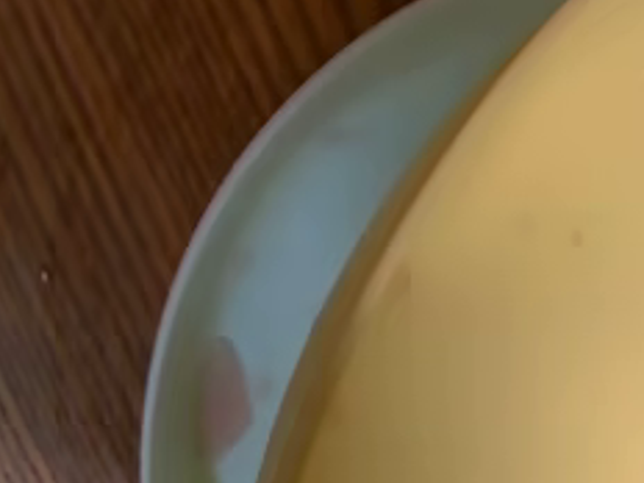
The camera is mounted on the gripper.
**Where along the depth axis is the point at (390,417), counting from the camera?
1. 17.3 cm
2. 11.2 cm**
2. 11.2 cm

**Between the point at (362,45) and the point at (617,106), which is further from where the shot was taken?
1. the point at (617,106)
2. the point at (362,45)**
2. the point at (362,45)

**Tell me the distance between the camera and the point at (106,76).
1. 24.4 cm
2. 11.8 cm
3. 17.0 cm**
3. 17.0 cm

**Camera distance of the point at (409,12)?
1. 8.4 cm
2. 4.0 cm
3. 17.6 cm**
3. 17.6 cm

